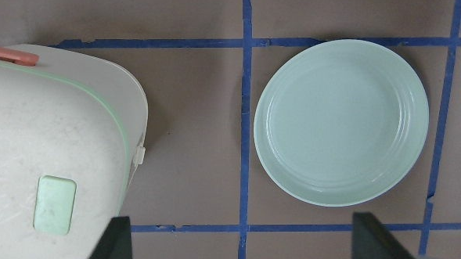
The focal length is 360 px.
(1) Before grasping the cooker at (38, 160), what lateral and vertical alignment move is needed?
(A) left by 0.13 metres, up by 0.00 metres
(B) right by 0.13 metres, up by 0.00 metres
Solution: A
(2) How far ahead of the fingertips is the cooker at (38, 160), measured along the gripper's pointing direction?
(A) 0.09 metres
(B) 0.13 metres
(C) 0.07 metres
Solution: A
